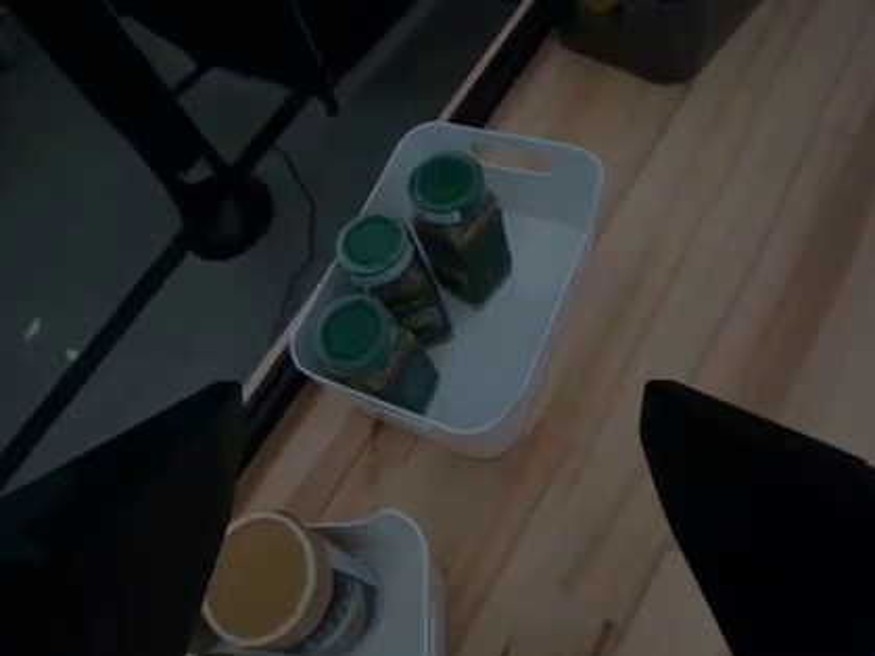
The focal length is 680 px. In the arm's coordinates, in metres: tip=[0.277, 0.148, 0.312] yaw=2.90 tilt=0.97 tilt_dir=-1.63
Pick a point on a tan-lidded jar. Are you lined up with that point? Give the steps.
Tan-lidded jar: at (272, 586)
Where the gripper would land if it went straight down: (565, 653)
Offset right in the picture ≈ -0.119 m
Offset up in the picture ≈ 0.018 m
Picture right, in the arm's axes = (cos(yaw), sin(yaw)) = (cos(2.90), sin(2.90)) = (-0.971, 0.239)
Picture up, in the arm's axes = (-sin(yaw), cos(yaw)) = (-0.239, -0.971)
Move = offset right · picture right + offset up · picture up = -0.119 · (-0.971, 0.239) + 0.018 · (-0.239, -0.971) = (0.111, -0.046) m
Target = tip + move = (0.277, 0.148) + (0.111, -0.046) = (0.388, 0.102) m
Length of the move = √(0.111² + (-0.046)²) = 0.120 m
Lined up (within 0.02 m)? 0.120 ≥ 0.02, so no
